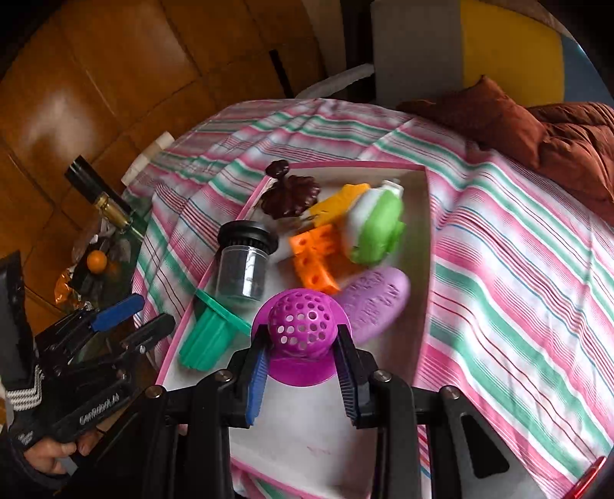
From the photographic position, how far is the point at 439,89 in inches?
21.80

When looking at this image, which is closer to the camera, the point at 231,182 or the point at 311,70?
the point at 231,182

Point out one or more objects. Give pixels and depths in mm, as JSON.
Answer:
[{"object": "pink-rimmed tray", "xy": [427, 215], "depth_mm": 183}, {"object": "magenta perforated dome", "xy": [301, 326], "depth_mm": 98}]

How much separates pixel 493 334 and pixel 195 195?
1.387 feet

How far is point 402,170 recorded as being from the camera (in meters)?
0.221

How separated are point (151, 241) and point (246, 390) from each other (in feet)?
1.131

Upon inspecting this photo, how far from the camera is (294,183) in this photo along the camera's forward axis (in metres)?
0.232

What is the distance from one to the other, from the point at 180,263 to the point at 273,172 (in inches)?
6.88

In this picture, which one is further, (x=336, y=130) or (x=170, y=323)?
(x=336, y=130)

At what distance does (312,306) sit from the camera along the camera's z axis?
10.4 cm

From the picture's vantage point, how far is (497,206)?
186mm

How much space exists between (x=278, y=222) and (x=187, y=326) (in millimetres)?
144

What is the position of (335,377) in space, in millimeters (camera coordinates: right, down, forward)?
(25, 79, 159)

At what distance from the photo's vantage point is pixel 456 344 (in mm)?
133

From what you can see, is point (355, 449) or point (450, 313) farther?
point (450, 313)

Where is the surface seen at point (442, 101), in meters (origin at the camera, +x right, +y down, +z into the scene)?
(0.219, -0.259, 0.249)

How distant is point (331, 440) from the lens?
0.133 metres

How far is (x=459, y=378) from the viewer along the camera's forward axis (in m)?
0.122
